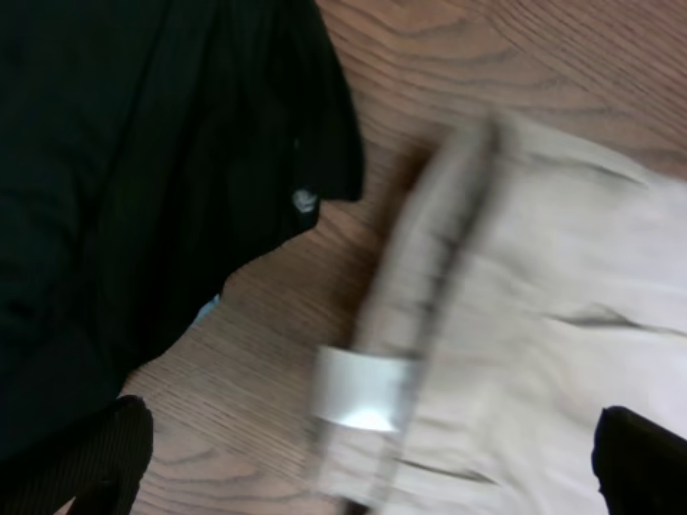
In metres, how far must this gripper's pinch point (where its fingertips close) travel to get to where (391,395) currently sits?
0.186

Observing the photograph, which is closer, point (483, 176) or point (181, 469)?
point (483, 176)

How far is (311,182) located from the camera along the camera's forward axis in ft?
0.814

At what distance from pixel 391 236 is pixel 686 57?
7.51 inches

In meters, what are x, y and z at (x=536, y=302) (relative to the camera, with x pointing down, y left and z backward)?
(0.026, -0.113, -0.264)

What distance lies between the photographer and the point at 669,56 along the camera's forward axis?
9.53 inches

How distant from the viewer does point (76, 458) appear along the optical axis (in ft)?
0.246

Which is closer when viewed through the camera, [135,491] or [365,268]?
[135,491]

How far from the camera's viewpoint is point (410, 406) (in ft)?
0.901

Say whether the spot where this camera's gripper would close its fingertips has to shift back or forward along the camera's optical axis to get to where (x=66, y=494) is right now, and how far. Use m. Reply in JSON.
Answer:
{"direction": "back", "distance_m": 0.021}

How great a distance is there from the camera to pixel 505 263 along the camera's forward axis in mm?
261

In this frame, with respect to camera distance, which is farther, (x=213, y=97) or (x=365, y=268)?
(x=365, y=268)

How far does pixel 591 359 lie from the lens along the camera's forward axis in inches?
10.54

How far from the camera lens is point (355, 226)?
261 mm

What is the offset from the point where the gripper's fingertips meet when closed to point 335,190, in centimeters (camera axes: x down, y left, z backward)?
(-7.0, 0.9, -15.7)

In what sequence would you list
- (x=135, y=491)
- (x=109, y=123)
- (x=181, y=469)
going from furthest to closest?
(x=181, y=469) → (x=109, y=123) → (x=135, y=491)

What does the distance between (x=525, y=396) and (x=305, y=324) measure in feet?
0.457

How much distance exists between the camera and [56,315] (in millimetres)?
241

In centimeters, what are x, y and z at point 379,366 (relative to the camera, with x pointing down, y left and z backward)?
(6.4, -2.2, -27.1)

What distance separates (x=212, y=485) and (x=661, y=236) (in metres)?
0.306

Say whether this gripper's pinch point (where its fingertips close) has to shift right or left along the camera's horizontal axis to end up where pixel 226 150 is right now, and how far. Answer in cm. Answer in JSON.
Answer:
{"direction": "left", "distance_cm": 6.4}

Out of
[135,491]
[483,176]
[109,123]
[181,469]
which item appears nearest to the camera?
[135,491]

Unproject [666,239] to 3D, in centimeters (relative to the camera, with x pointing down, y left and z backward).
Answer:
(-1.0, -18.8, -25.6)

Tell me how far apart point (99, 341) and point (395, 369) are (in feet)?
0.516

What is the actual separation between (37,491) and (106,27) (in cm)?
22.1

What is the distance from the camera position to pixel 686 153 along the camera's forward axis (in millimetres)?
249

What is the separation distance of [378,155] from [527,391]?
0.165 metres
